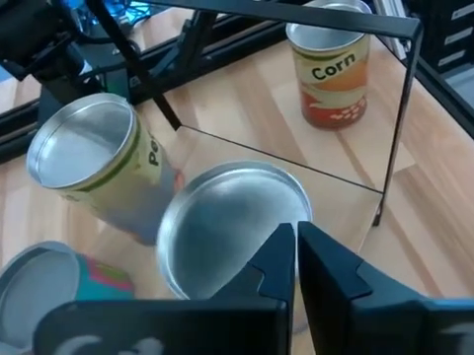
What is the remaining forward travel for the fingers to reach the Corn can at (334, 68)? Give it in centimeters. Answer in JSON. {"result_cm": 14.6}
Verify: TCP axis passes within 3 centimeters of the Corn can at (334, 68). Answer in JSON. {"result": false}
